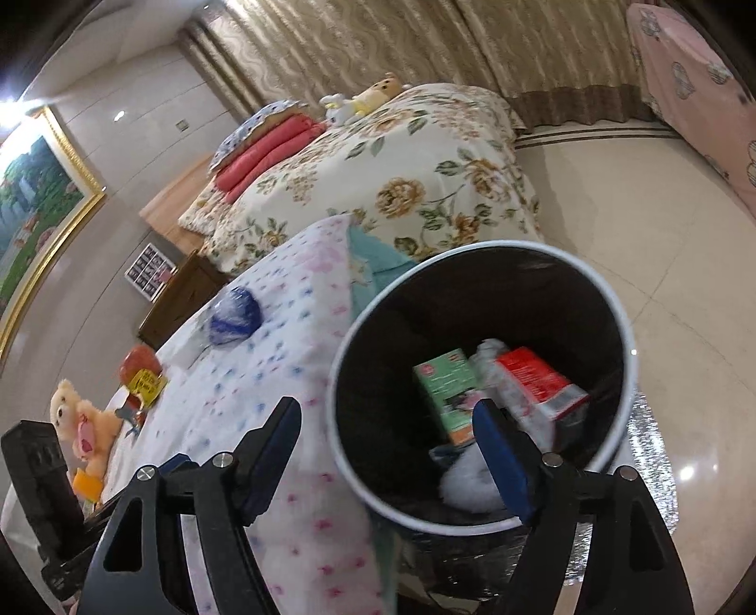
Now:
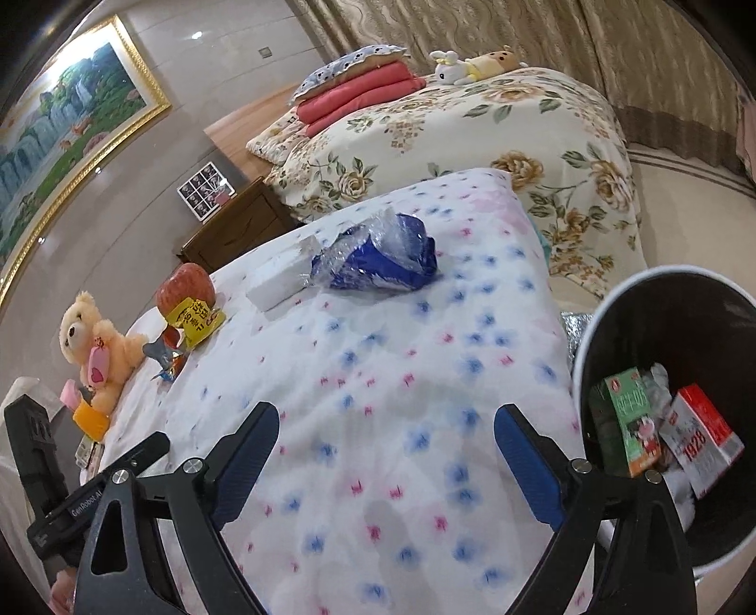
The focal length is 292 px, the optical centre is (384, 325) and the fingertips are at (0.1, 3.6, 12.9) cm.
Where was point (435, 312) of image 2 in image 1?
[256, 347]
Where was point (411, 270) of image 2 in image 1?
[239, 325]
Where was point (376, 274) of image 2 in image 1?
[225, 331]
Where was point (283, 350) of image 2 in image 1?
[194, 392]
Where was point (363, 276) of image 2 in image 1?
[221, 334]
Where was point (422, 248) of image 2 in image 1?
[245, 308]
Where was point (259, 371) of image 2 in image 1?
[183, 409]
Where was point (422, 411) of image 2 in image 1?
[242, 409]
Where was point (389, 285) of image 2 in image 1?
[234, 336]
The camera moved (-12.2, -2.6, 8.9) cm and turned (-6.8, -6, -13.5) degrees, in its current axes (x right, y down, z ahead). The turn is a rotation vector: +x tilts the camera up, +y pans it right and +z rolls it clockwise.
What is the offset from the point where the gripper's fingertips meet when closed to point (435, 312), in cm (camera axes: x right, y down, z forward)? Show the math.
Same point in image 1: (256, 347)
Lens distortion: too large to triangulate
Estimated depth: about 17.7 cm
Right of the camera = (x - centre x) * depth / focal length = (435 - 384) * 17.7 / 292 = 3.1 cm
Down from the camera = (y - centre y) * depth / focal length = (312 - 325) * 17.7 / 292 = -0.8 cm
From the fingertips = (right, down, depth) - fingertips = (3.1, -0.8, 17.7) - (0.1, 3.6, 12.9) = (3.0, -4.4, 4.8) cm
Between the fingers? no
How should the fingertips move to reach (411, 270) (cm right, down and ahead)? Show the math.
Same point in image 1: (239, 325)
Lens distortion: too large to triangulate
Estimated depth: about 17.9 cm
Right of the camera = (x - centre x) * depth / focal length = (411 - 384) * 17.9 / 292 = 1.7 cm
Down from the camera = (y - centre y) * depth / focal length = (270 - 325) * 17.9 / 292 = -3.4 cm
From the fingertips = (right, down, depth) - fingertips = (1.7, -3.4, 17.9) - (0.1, 3.6, 12.9) = (1.6, -7.0, 5.0) cm
Between the fingers? no
